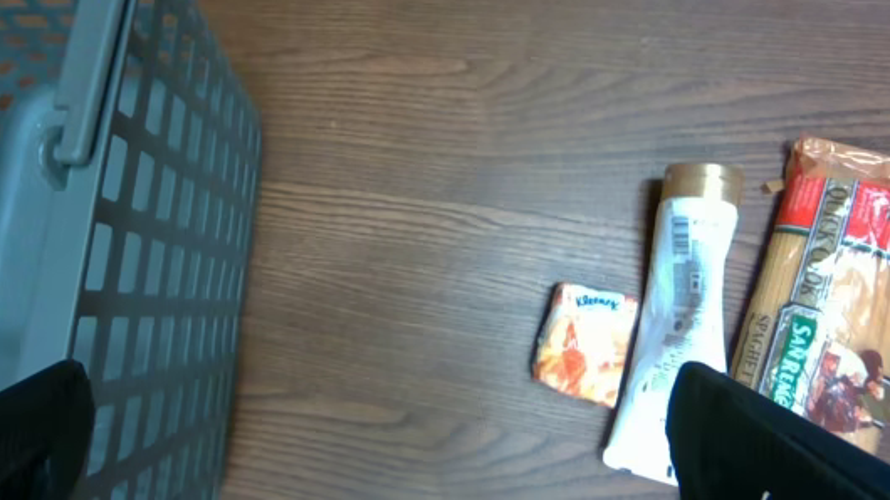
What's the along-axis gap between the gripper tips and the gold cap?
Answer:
Roughly 26.0 cm.
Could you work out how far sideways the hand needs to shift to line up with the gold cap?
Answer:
Right by 22.1 cm.
